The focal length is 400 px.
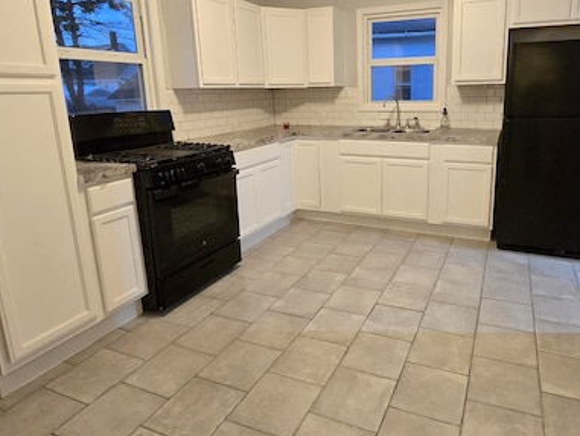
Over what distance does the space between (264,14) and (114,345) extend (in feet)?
9.93

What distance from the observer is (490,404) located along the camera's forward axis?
1.69 m

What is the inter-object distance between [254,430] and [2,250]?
1.28m

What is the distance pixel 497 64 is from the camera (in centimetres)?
308

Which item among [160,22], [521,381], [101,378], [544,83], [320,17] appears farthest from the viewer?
[320,17]

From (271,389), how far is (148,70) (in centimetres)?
252

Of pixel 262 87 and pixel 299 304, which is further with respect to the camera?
pixel 262 87

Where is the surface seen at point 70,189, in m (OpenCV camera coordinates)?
(-1.01, -0.15, 2.09)

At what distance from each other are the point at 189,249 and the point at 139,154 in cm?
68

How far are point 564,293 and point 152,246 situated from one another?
2.57 meters

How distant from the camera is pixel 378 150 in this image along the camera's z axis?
3.55 meters

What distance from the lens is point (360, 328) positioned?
2.30 m

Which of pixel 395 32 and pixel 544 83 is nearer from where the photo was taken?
pixel 544 83

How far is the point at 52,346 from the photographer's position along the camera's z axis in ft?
7.18

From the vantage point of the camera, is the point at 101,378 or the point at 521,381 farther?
the point at 101,378

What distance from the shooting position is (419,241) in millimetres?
3445

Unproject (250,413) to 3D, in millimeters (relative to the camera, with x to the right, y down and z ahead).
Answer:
(-138, 795, 1824)

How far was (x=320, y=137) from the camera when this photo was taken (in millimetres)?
3783

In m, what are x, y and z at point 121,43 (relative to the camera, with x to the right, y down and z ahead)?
(-1.22, -1.31, 3.06)

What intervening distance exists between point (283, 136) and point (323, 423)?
2663 millimetres

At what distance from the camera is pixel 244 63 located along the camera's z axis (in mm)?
3652

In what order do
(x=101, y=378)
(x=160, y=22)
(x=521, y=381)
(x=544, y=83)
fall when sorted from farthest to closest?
(x=160, y=22) > (x=544, y=83) > (x=101, y=378) > (x=521, y=381)

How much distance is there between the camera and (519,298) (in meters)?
2.43
